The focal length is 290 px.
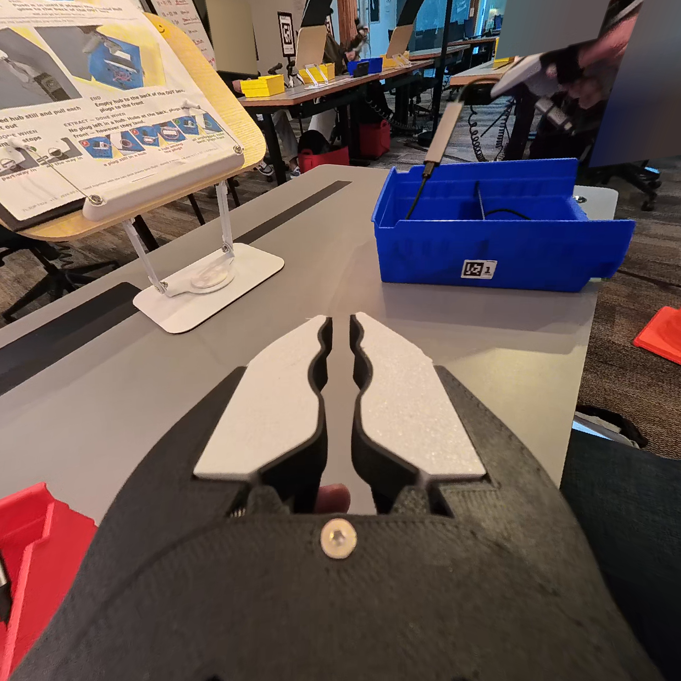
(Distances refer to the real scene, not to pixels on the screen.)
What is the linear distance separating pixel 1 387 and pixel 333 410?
0.44m

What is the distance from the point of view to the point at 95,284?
0.54 metres

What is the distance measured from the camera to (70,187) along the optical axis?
0.30 meters

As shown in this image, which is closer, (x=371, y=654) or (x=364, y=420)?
(x=371, y=654)

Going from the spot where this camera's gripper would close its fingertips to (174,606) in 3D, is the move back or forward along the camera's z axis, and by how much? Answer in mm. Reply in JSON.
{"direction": "back", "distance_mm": 101}

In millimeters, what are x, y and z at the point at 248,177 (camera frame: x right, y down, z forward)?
(-1051, -1872, 3274)

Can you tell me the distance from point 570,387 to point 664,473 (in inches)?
4.40

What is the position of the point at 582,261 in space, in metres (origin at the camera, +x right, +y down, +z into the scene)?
(0.289, -0.094, 0.341)

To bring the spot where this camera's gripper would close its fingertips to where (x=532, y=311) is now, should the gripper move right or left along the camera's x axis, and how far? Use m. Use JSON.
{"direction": "right", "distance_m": 0.246}

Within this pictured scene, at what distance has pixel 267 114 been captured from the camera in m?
2.19

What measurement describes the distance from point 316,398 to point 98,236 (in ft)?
11.05

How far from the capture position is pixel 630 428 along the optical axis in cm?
60.0

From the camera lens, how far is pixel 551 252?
0.34m

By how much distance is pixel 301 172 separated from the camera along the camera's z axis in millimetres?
2803

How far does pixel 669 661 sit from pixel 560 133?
258.6 cm

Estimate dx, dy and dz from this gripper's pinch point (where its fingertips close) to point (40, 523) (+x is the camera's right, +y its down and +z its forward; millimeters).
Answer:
(-188, 125, 36)

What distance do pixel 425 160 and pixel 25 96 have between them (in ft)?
1.44

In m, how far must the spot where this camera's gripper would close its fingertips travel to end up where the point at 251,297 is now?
0.35

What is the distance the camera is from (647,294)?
4.384 ft

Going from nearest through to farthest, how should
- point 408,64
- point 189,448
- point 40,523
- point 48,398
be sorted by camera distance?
point 189,448 → point 40,523 → point 48,398 → point 408,64

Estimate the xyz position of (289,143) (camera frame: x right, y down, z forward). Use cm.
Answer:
(-51.1, -196.6, 285.1)

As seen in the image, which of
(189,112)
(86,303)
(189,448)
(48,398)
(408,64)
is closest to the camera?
(189,448)

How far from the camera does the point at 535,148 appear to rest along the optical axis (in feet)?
6.71

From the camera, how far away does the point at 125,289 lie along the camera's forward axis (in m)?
0.52

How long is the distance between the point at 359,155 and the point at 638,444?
3.65 metres

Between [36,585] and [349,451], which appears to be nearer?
[36,585]

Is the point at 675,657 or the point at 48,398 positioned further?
the point at 48,398
